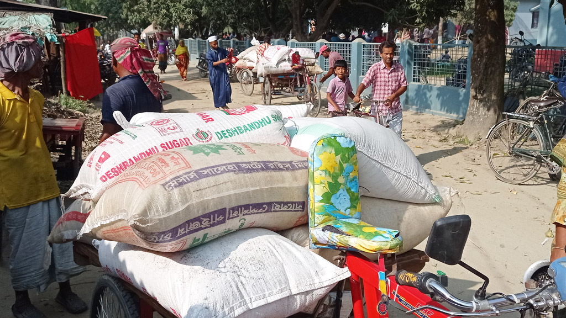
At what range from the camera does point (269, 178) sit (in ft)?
7.16

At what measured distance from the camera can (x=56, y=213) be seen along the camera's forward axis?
10.6ft

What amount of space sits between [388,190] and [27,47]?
7.15 feet

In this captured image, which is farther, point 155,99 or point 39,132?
point 155,99

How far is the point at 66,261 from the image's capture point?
3336 millimetres

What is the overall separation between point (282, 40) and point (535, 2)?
23.5 meters

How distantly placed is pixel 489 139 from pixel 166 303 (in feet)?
18.4

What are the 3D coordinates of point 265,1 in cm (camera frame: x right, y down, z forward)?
(-76, -692, 2186)

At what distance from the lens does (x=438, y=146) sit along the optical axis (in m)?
8.27

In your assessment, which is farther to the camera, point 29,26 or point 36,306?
point 29,26

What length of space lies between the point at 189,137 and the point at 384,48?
14.0 ft

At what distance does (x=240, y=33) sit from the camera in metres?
26.0

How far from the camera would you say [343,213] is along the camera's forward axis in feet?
7.09

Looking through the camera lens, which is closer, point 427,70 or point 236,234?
point 236,234

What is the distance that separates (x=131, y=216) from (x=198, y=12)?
26.2 m

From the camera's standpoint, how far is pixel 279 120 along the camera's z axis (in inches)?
106

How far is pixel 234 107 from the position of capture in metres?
12.3

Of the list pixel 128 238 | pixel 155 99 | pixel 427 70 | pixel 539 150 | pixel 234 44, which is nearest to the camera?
pixel 128 238

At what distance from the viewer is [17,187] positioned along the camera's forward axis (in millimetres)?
2996

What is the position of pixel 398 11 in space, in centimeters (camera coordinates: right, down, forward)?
(393, -504, 1698)

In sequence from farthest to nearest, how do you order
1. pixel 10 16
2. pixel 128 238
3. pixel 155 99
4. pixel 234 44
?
pixel 234 44, pixel 10 16, pixel 155 99, pixel 128 238

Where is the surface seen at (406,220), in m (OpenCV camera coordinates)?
(0.63, 0.31, 2.55)

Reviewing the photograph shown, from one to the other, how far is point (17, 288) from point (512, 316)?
10.7ft
